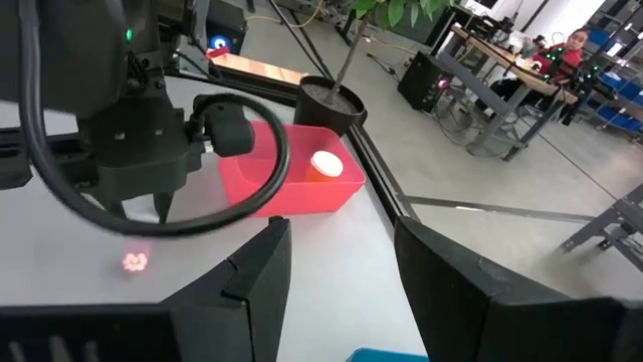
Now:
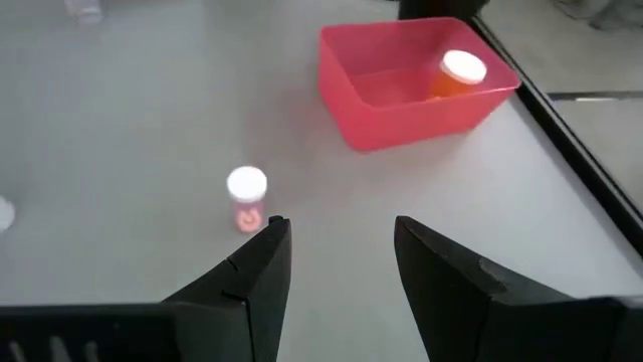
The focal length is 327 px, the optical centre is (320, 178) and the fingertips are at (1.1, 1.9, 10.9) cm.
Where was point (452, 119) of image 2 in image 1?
[317, 199]
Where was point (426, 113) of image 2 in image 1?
[293, 191]
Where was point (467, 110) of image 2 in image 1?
[327, 194]
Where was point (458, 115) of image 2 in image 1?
[320, 197]
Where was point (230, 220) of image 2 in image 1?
[117, 263]
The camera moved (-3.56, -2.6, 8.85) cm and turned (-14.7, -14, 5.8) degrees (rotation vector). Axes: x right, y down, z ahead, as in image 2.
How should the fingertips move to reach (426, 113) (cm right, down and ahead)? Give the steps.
Same point in image 1: (293, 191)
Lens distortion: small
Corrected for the turn = (293, 191) rotated by (14.7, 14, -5.8) degrees = (371, 104)
Shift in x = 371 - 426 = -55 px
Pixels from centre = 371 - 320 = 51 px
Depth = (focal length · move right - pixels from centre · move ahead) / shift = (327 · (-3.56) - 51 · 8.85) / (-55) = (-1164.12 - 451.35) / (-55) = -1615.47 / (-55) = 29.4 cm
Right of the camera = (x - centre x) · depth / focal length = (426 - 320) · 29.4 / 327 = 9.5 cm
Down from the camera = (y - centre y) · depth / focal length = (113 - 178) · 29.4 / 327 = -5.8 cm
From the fingertips = (right, down, depth) - fingertips = (9.5, -5.8, 29.4) - (1.1, 1.9, 10.9) = (8.4, -7.7, 18.5) cm
Between the fingers? no
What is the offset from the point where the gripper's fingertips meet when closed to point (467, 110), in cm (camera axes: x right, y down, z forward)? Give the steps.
Same point in image 1: (327, 194)
Lens distortion: small
Corrected for the turn = (327, 194) rotated by (14.7, 14, -5.8) degrees = (408, 103)
Shift in x = 408 - 467 = -59 px
Pixels from centre = 408 - 320 = 88 px
Depth = (focal length · move right - pixels from centre · move ahead) / shift = (327 · (-3.56) - 88 · 8.85) / (-59) = (-1164.12 - 778.8) / (-59) = -1942.92 / (-59) = 32.9 cm
Right of the camera = (x - centre x) · depth / focal length = (467 - 320) · 32.9 / 327 = 14.8 cm
Down from the camera = (y - centre y) · depth / focal length = (110 - 178) · 32.9 / 327 = -6.8 cm
From the fingertips = (right, down, depth) - fingertips = (14.8, -6.8, 32.9) - (1.1, 1.9, 10.9) = (13.7, -8.7, 22.0) cm
Between the fingers? no
